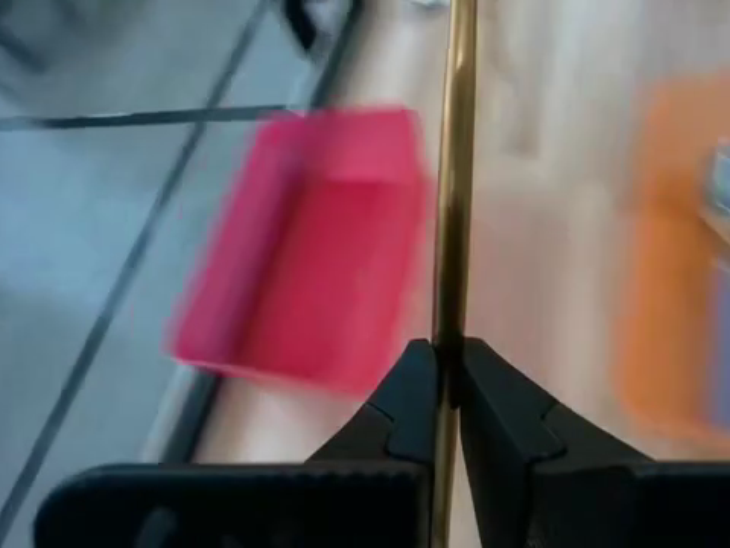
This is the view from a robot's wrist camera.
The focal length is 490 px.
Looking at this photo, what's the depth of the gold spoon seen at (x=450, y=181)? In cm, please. Looks like 8.9 cm.
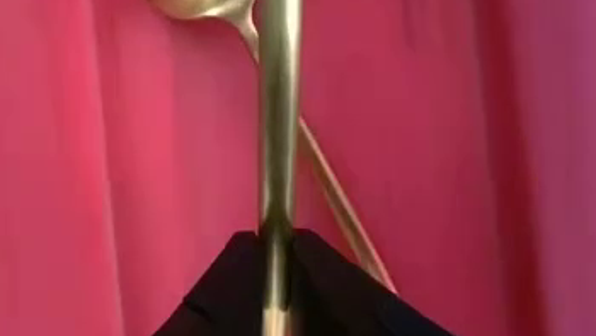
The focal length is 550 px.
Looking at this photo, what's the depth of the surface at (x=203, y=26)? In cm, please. Looks like 15.5 cm.
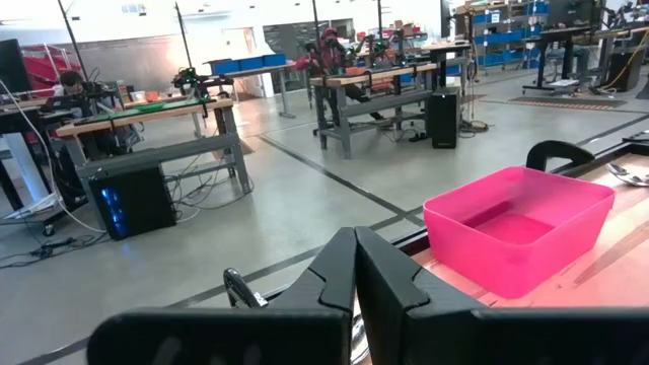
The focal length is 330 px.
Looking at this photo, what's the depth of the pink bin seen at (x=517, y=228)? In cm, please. Looks like 42.8 cm.
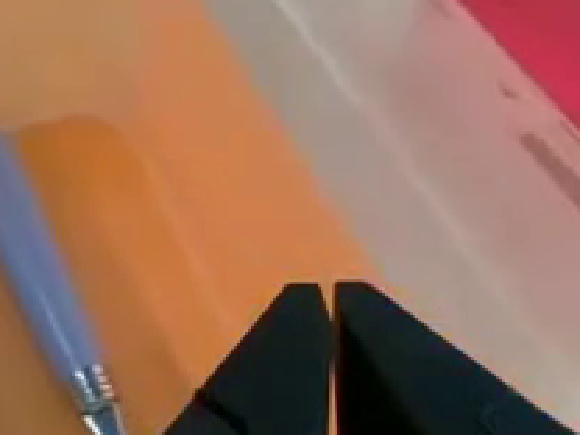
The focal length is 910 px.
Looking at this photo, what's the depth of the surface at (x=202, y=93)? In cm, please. Looks like 22.6 cm.
